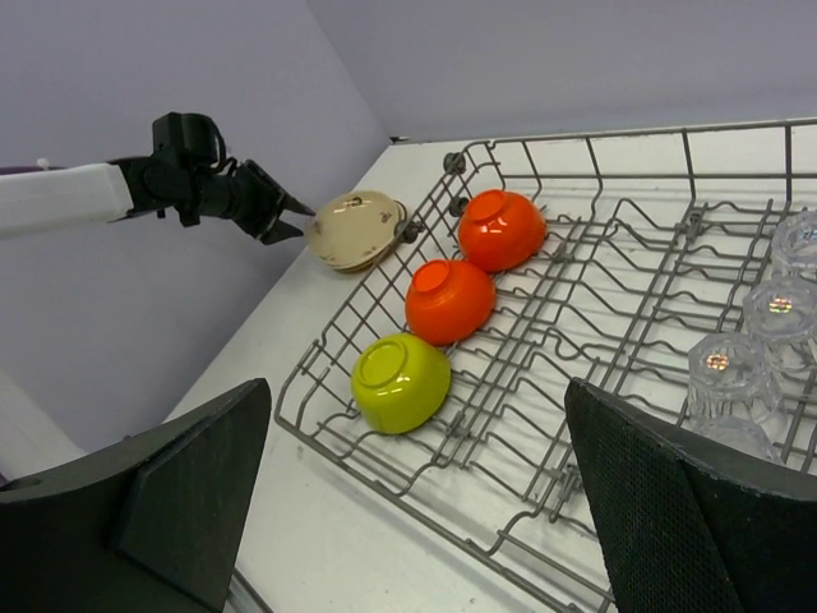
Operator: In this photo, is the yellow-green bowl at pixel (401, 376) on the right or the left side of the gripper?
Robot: Left
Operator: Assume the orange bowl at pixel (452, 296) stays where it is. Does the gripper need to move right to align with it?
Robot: Yep
